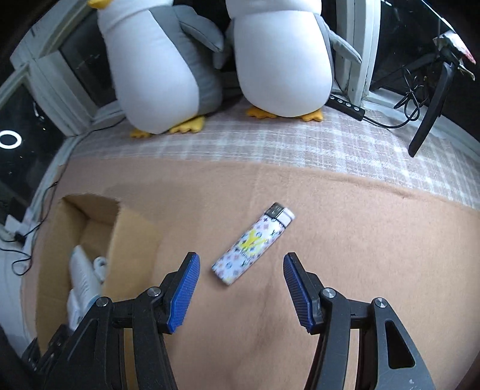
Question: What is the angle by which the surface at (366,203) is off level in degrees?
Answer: 0

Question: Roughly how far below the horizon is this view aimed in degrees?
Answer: 58

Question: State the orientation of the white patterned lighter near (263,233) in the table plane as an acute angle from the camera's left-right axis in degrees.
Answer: 44

